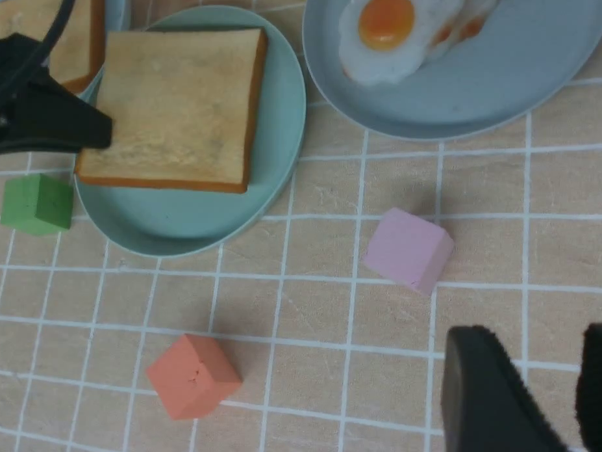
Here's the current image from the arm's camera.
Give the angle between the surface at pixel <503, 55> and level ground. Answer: 1°
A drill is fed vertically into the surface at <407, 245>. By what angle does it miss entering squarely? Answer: 2°
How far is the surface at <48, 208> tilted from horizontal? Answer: 90°
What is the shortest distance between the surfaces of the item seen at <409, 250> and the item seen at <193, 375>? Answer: 4.1 in
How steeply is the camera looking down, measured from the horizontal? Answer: 63°
